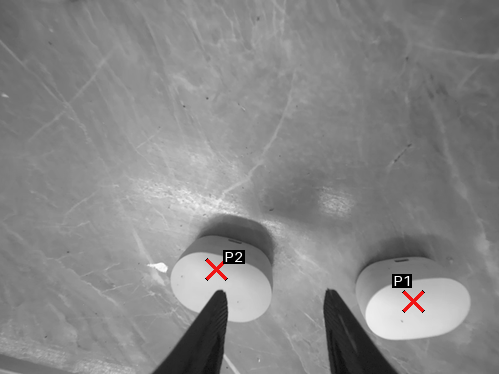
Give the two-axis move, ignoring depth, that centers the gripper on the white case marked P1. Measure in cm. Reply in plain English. The sideways and vertical offset from the gripper's axis to the white case marked P1 is 7.9 centimetres to the right and 2.3 centimetres down.
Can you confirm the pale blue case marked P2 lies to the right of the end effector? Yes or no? No
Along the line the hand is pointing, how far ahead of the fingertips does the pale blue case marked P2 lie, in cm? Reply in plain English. For the fingertips to be even with the pale blue case marked P2, the arm must advance 2.3 centimetres.
